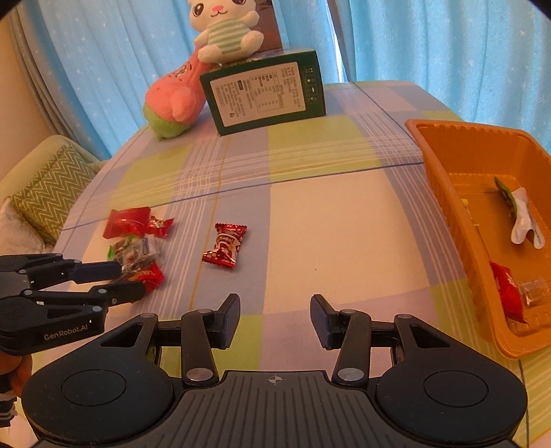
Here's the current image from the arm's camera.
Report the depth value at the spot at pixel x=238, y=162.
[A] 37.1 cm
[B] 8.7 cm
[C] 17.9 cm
[A] 37.1 cm
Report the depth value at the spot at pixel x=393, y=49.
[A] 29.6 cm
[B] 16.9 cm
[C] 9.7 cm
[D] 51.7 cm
[D] 51.7 cm
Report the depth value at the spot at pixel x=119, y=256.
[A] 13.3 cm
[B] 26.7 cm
[B] 26.7 cm
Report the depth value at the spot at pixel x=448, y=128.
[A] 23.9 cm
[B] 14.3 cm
[A] 23.9 cm
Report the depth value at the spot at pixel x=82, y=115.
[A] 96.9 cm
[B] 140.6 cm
[A] 96.9 cm
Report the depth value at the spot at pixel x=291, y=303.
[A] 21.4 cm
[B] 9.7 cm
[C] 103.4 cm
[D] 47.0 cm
[A] 21.4 cm
